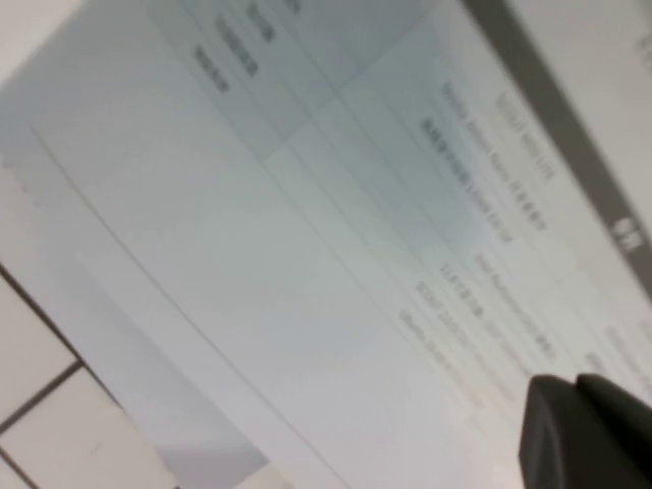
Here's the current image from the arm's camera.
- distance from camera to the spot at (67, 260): 168 millimetres
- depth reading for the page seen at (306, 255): 159 millimetres
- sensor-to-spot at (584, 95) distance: 146 millimetres
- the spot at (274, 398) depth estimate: 169 millimetres
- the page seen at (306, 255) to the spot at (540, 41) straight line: 75 millimetres
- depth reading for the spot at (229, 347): 165 millimetres
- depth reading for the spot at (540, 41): 143 millimetres
